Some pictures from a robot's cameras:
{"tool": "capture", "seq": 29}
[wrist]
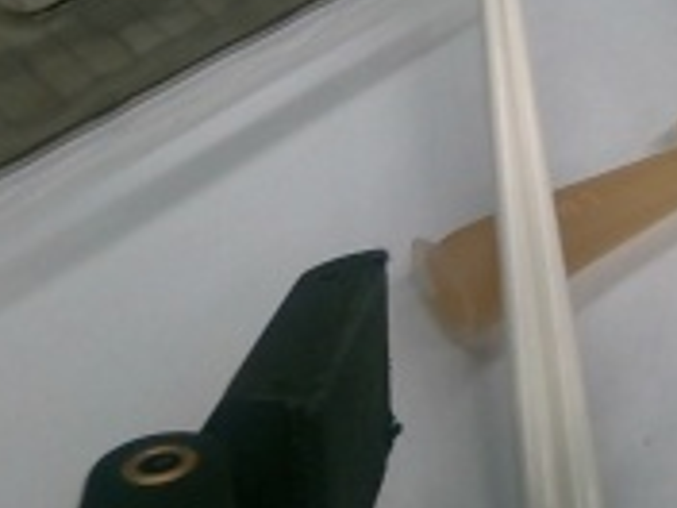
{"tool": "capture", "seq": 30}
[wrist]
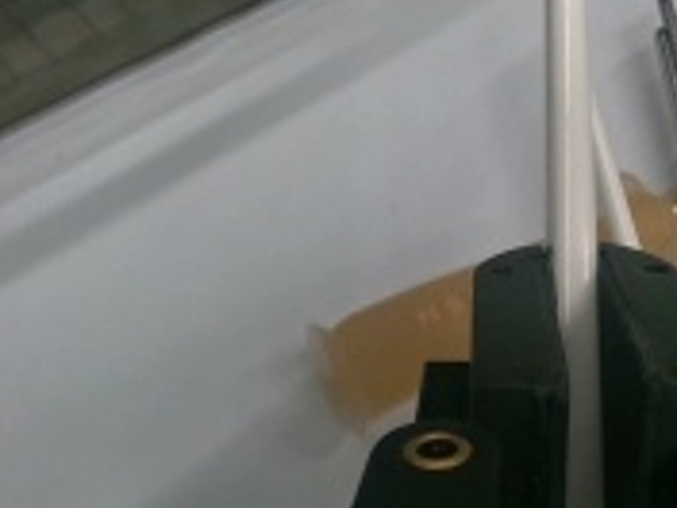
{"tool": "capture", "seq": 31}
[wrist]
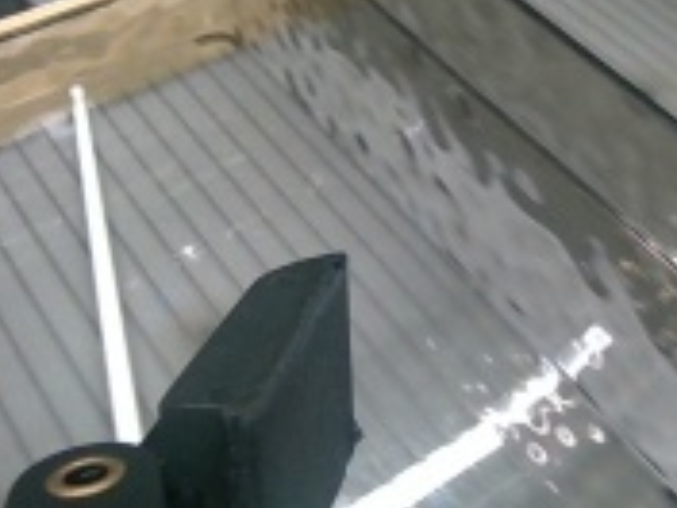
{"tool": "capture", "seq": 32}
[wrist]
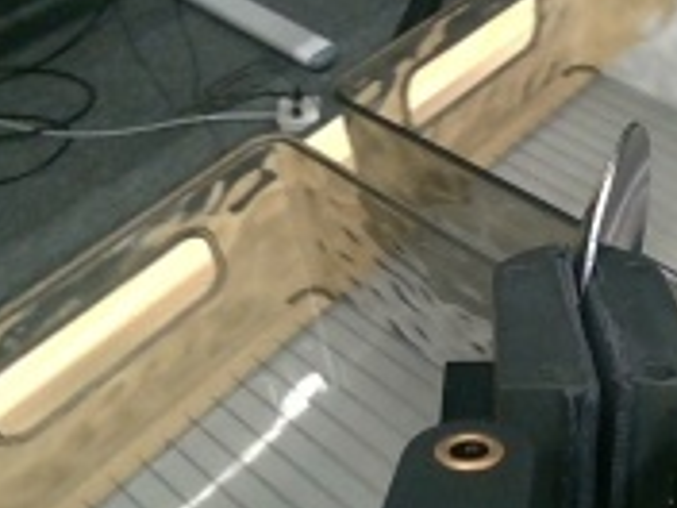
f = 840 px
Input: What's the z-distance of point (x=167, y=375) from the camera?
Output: 294 mm
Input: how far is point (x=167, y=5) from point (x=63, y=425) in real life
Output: 1610 mm
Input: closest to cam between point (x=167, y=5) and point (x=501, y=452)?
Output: Point (x=501, y=452)
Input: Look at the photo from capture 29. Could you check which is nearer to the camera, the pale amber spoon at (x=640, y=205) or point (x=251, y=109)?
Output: The pale amber spoon at (x=640, y=205)
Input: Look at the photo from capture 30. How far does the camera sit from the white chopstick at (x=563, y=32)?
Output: 131 mm
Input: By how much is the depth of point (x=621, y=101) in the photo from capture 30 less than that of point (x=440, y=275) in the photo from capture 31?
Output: 67 mm
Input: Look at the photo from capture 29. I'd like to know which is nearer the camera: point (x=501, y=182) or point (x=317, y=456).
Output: Point (x=317, y=456)
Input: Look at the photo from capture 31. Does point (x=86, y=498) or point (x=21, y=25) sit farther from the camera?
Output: Point (x=21, y=25)
